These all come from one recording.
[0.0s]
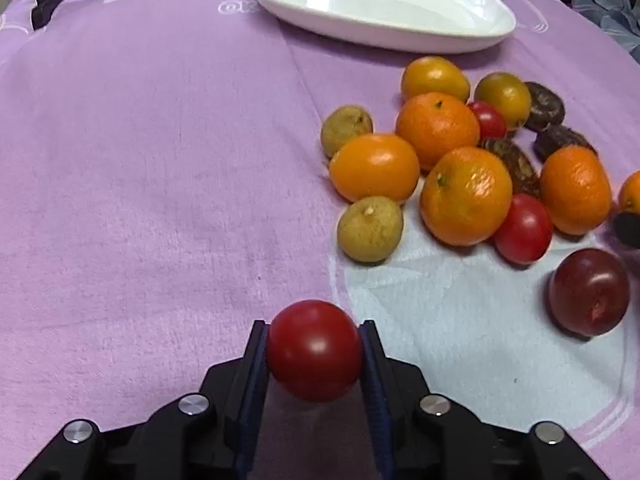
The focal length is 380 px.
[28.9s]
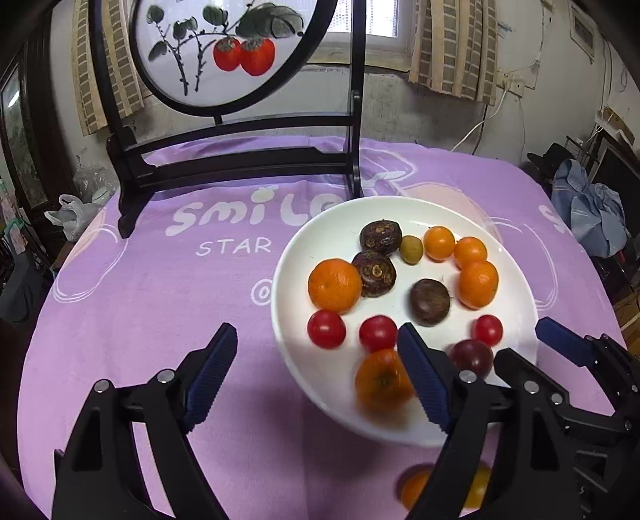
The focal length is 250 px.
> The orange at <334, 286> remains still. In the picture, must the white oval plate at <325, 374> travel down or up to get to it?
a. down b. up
b. up
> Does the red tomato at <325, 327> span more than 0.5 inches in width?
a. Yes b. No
a. Yes
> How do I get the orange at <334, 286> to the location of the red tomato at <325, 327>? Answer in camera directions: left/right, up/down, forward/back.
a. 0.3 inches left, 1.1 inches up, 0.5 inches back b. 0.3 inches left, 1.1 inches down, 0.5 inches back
b. 0.3 inches left, 1.1 inches down, 0.5 inches back
